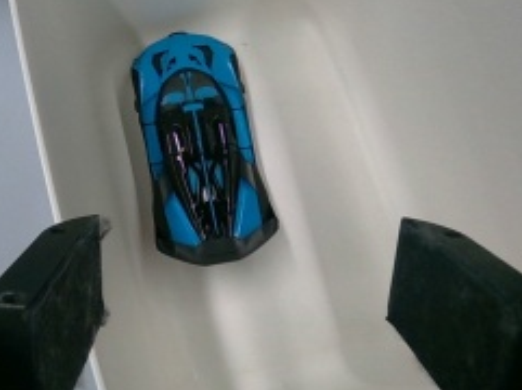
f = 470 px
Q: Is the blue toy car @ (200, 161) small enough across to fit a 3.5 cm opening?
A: no
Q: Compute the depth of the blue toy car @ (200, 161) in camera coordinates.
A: 10.5 in
